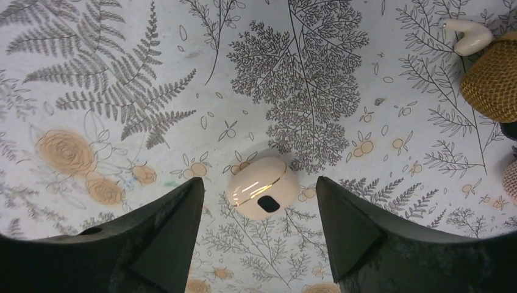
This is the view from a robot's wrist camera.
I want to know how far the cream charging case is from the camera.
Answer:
Roughly 19.2 cm
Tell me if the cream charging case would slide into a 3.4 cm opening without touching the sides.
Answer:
Nope
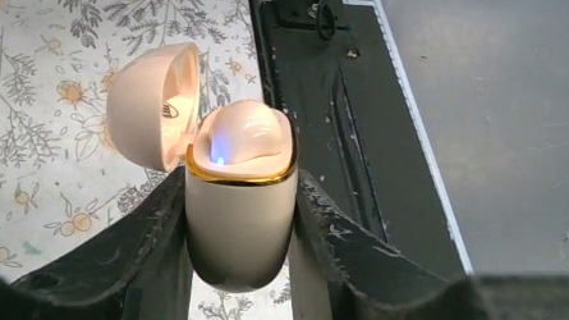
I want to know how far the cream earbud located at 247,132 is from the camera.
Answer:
Roughly 10.7 cm
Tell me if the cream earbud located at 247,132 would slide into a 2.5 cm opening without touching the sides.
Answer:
Yep
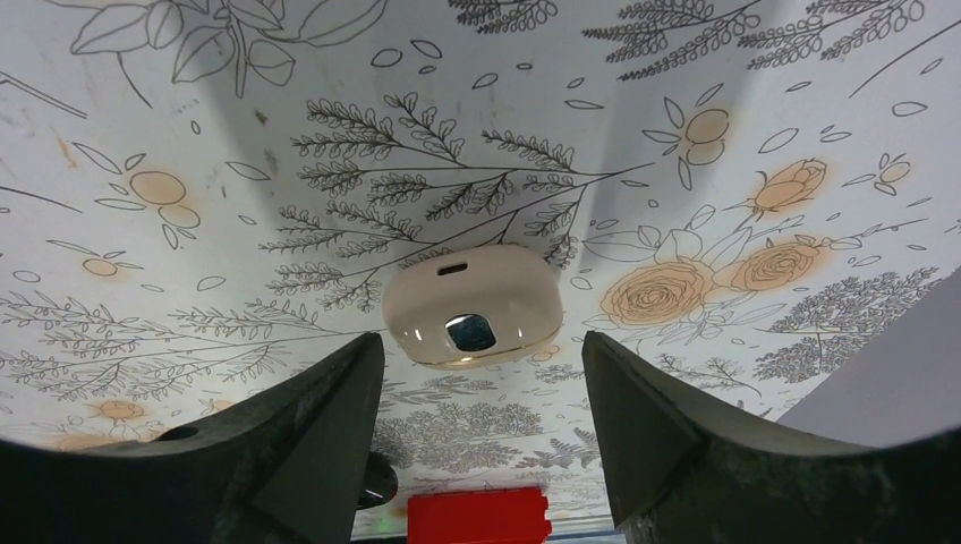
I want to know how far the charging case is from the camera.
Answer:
Roughly 13.5 cm
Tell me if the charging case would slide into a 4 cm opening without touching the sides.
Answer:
Nope
